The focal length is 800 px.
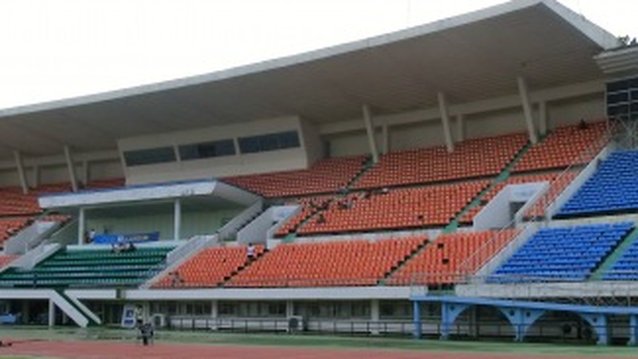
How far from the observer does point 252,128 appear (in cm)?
5537

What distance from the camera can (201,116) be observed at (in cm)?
5490

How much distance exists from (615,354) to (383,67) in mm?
24638

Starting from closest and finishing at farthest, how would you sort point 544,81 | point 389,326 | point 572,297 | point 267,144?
point 572,297 → point 389,326 → point 544,81 → point 267,144

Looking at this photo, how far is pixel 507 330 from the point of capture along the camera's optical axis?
33723 millimetres

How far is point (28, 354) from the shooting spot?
2532 cm

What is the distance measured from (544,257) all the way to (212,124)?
94.3 ft

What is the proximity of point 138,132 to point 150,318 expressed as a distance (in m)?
18.8

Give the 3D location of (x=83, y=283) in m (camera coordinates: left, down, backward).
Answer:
(14.18, 6.26, -47.60)

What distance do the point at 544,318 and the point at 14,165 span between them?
168 feet

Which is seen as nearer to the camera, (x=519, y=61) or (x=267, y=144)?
(x=519, y=61)

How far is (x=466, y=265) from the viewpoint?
115ft

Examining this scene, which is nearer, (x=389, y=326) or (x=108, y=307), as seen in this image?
(x=389, y=326)

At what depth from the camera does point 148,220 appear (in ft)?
194

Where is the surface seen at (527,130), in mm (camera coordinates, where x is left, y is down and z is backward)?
(-12080, -2829, -47430)

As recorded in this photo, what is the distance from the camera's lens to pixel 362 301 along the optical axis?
39.0m

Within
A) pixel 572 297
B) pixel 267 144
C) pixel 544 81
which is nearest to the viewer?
pixel 572 297

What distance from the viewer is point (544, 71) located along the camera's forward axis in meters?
44.2

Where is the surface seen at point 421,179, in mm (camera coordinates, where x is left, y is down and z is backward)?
(-6045, 19, -48067)

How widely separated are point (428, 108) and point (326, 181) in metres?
7.91

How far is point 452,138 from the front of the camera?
163 feet

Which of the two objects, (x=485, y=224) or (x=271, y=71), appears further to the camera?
(x=271, y=71)

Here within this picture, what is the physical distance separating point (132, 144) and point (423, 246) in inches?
1111
